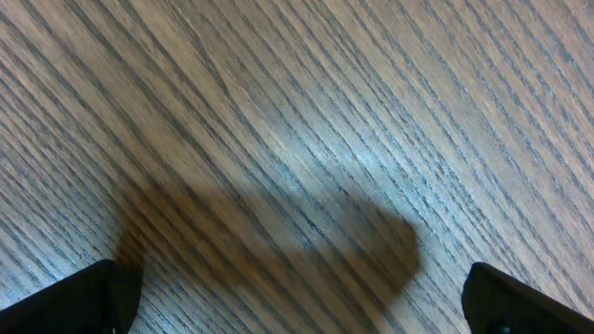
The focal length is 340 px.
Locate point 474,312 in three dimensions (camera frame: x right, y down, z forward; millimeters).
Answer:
(46, 38, 91)

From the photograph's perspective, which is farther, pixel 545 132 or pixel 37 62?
pixel 545 132

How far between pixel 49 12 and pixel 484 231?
5.71 inches

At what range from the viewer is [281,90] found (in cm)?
9.9

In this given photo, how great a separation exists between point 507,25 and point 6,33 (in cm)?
14.6

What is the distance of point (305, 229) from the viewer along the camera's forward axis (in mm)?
104

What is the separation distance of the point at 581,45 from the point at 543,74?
0.018 metres

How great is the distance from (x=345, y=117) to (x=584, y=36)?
0.290ft

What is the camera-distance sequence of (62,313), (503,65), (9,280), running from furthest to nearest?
1. (503,65)
2. (9,280)
3. (62,313)

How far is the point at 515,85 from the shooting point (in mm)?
114

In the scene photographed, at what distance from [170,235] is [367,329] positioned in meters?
0.069

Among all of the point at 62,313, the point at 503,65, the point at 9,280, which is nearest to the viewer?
the point at 62,313

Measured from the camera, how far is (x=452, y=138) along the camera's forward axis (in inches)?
4.37

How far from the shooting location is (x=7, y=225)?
88 millimetres

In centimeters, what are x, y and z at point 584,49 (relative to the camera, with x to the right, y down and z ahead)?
(9.7, -4.0, 11.8)

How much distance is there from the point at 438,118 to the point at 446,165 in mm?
15

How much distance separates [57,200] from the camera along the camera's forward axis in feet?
0.295

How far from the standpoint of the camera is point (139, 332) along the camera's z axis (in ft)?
0.320

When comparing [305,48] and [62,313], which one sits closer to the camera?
[62,313]

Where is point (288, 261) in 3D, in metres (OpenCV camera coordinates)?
(-0.003, 0.028, 0.104)

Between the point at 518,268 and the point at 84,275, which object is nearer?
the point at 84,275

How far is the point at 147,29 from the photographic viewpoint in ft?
0.296

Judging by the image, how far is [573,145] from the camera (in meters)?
0.120
